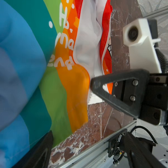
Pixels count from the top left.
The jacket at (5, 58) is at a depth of 10 cm.
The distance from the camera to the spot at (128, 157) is 8 cm.
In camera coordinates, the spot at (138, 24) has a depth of 13 cm.
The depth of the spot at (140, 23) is 13 cm.
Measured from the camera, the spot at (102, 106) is 35 cm away.
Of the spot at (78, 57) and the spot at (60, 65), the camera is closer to the spot at (60, 65).
